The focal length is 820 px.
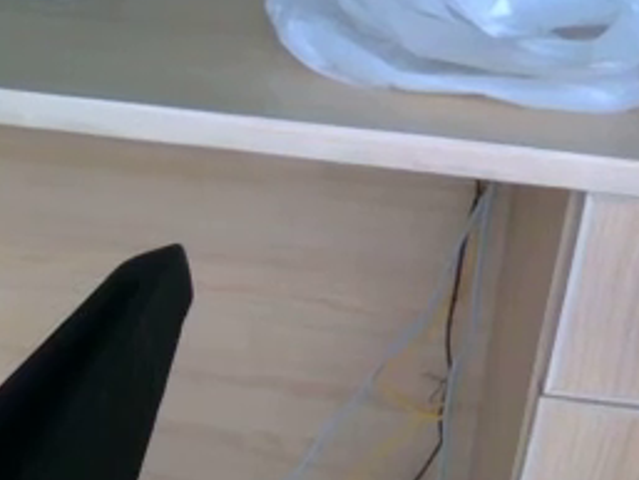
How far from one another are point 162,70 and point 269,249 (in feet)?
1.856

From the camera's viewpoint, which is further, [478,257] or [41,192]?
[41,192]

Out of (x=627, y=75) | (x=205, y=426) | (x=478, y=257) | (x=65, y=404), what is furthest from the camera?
(x=205, y=426)

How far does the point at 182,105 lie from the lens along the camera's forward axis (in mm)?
387

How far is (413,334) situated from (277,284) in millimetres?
178

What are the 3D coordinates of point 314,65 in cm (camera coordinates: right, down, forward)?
(0.0, -8.5, 41.1)

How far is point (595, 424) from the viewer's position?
0.448 metres

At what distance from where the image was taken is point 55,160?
0.981m

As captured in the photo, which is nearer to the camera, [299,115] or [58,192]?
[299,115]

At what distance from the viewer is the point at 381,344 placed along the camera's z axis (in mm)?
1013

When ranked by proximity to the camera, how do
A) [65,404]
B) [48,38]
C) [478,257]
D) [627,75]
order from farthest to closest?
[478,257]
[48,38]
[627,75]
[65,404]

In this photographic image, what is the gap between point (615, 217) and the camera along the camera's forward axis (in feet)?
1.209

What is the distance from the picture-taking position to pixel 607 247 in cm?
37.8

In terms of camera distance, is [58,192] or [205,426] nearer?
[58,192]

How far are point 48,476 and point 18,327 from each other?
1.132 meters

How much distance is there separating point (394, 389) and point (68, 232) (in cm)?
44.7

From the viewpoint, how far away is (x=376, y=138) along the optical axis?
1.207 feet

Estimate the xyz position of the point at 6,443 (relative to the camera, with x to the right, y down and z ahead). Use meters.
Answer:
(-0.032, 0.022, 0.090)

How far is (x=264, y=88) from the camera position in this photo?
40.6cm

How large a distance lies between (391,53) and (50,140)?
26.14 inches

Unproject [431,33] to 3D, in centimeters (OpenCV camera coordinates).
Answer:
(5.3, -9.3, 36.9)

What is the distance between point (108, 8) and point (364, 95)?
7.41 inches

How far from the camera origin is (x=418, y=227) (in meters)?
0.907
